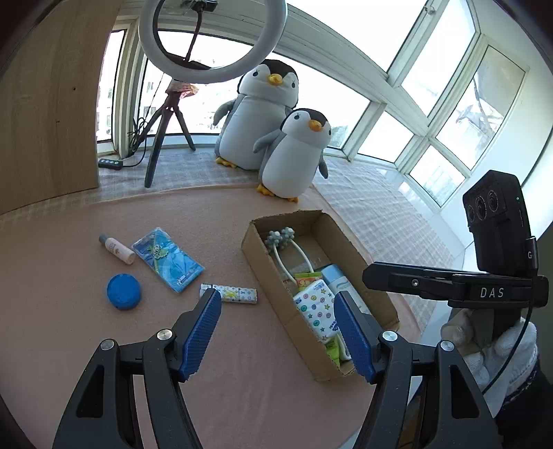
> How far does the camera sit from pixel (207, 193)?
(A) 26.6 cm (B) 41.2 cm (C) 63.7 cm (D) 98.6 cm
B
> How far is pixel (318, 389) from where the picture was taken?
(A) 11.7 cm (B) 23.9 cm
B
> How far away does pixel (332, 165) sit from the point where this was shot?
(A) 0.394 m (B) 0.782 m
B
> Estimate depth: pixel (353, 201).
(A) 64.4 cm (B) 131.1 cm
A
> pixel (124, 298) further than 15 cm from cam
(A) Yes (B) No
A
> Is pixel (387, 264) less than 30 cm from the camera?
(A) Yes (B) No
A
